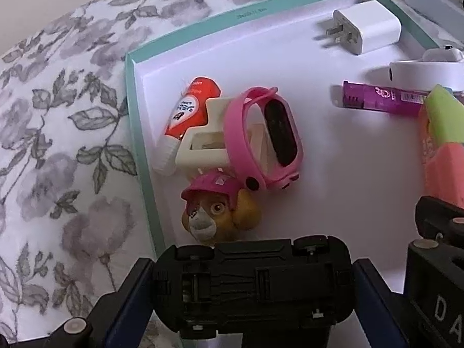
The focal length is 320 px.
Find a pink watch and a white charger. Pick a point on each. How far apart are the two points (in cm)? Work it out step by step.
Pink watch: pixel (276, 112), depth ≈ 19.2 cm
White charger: pixel (364, 26), depth ≈ 21.1 cm
Offset in the image plane ≈ 10.5 cm
Depth offset = 21.1 - 19.2 = 1.9 cm
Straight-line distance = √(offset in the image plane² + depth offset²) = √(10.5² + 1.9²) = 10.7 cm
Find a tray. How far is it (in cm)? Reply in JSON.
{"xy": [359, 186], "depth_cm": 18.8}
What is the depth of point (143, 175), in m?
0.192
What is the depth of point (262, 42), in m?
0.254
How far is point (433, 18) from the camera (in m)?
0.243
